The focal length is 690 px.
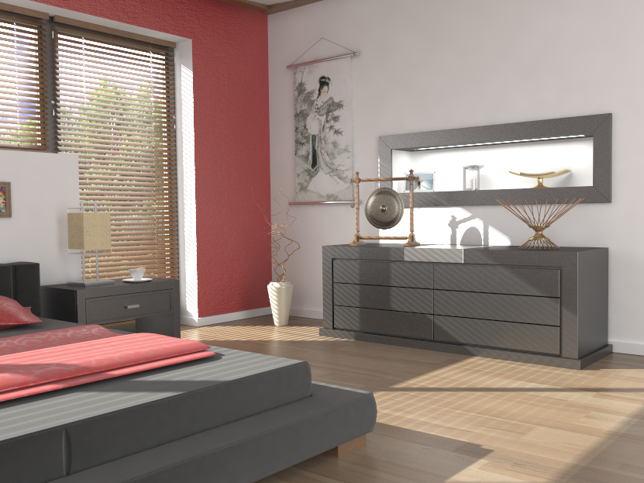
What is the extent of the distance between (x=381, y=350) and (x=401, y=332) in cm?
20

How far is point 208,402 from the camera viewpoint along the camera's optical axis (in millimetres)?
2020

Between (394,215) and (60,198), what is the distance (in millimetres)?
2080

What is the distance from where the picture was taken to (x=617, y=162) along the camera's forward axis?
3.93m

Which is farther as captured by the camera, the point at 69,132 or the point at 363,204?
the point at 363,204

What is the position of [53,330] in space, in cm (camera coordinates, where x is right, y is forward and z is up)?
(-110, 279, -36)

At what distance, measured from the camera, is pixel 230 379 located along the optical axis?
2.12 metres

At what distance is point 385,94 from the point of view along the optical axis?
193 inches

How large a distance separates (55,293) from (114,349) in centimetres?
170

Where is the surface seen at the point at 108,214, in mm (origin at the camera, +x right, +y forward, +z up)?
(-1257, 4033, 159)

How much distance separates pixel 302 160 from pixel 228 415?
3.53 m

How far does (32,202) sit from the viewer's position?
3.99 metres

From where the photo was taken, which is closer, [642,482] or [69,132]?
[642,482]

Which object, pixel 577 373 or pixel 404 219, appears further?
pixel 404 219

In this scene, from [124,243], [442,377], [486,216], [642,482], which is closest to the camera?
[642,482]

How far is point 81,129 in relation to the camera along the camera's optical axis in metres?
4.53

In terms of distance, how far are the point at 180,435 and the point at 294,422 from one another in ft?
1.15

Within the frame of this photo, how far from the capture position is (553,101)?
13.6 ft

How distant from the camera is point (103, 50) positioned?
472 centimetres

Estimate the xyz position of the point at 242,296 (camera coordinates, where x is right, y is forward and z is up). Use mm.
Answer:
(-626, 5439, -436)

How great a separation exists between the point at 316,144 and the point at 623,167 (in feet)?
7.44

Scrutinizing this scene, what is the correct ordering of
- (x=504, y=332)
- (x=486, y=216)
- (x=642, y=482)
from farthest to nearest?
(x=486, y=216), (x=504, y=332), (x=642, y=482)

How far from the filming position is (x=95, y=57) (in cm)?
459
